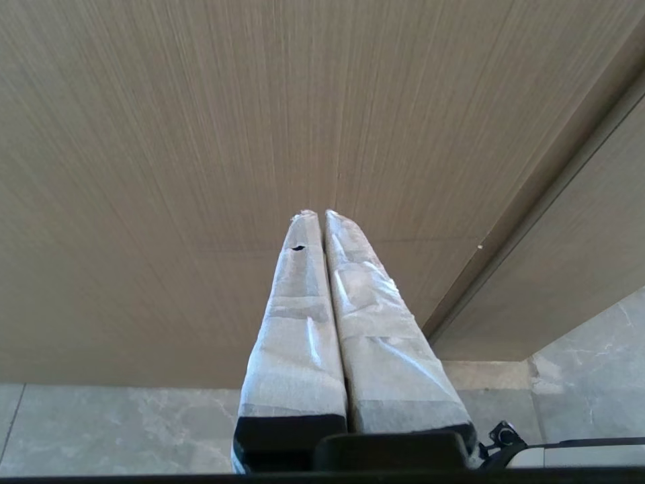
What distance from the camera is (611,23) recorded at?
0.597 feet

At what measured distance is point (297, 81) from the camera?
202mm

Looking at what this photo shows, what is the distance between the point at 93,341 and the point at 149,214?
319 mm

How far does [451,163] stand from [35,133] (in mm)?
233

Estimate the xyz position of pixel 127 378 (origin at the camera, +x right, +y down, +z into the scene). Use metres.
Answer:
(-0.312, 0.218, 0.673)

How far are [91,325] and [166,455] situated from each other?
321 millimetres

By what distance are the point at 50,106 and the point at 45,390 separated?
696 millimetres

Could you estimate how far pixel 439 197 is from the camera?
279 mm

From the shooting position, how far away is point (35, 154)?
0.243m

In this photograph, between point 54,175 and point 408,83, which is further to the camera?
point 54,175

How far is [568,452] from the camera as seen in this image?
480 mm

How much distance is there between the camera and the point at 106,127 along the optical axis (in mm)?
226

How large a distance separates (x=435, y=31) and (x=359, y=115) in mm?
52

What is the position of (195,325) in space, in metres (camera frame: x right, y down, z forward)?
(-0.144, 0.094, 0.484)

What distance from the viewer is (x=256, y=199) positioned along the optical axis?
0.282 metres

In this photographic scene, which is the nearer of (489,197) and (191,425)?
(489,197)

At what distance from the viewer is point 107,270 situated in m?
0.371

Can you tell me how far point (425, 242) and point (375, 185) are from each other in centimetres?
8.0

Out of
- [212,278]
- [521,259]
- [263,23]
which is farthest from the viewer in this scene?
[521,259]

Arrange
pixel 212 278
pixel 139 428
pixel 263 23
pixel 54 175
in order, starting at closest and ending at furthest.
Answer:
pixel 263 23
pixel 54 175
pixel 212 278
pixel 139 428

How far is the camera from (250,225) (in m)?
0.310

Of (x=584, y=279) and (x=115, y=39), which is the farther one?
(x=584, y=279)

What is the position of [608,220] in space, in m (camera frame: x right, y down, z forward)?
(0.244, -0.018, 0.396)
